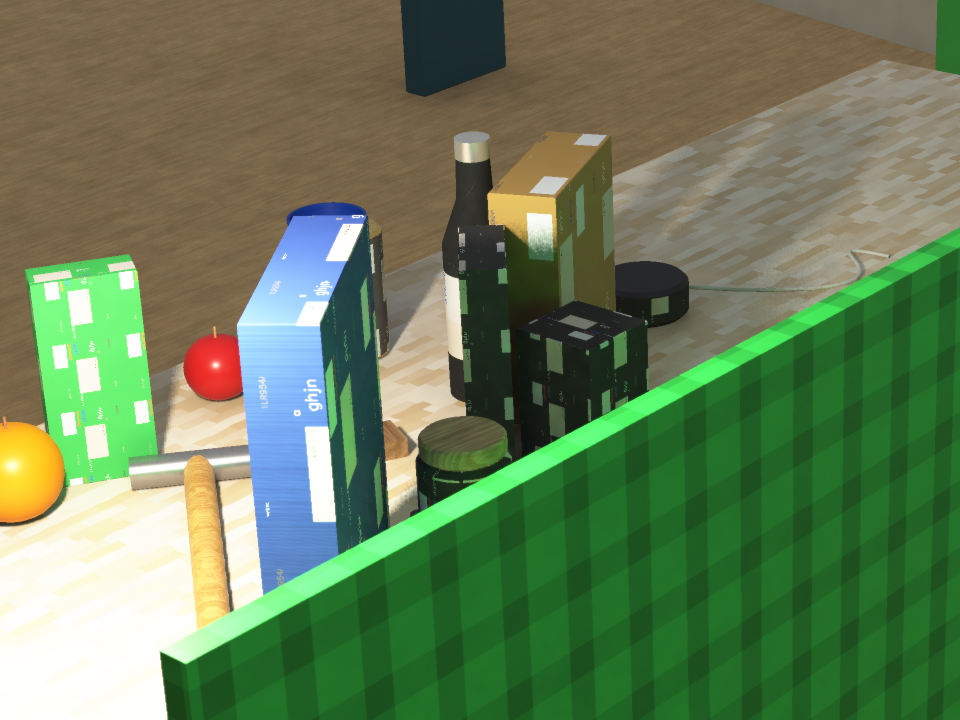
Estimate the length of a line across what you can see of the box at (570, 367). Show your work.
True span: about 11.4 cm
Edges: (519, 393), (646, 330)
Span in the image = sqrt((646 - 519)^2 + (393 - 330)^2) = 142 px
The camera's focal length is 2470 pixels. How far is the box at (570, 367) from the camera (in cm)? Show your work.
Depth = focal length * true span / span in the image = 2470 * 11.4 / 142 = 198.3 cm
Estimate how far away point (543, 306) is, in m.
2.025
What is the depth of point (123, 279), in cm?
195.7
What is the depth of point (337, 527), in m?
1.616
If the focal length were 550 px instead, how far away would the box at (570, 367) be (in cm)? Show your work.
Depth = focal length * true span / span in the image = 550 * 11.4 / 142 = 44.2 cm
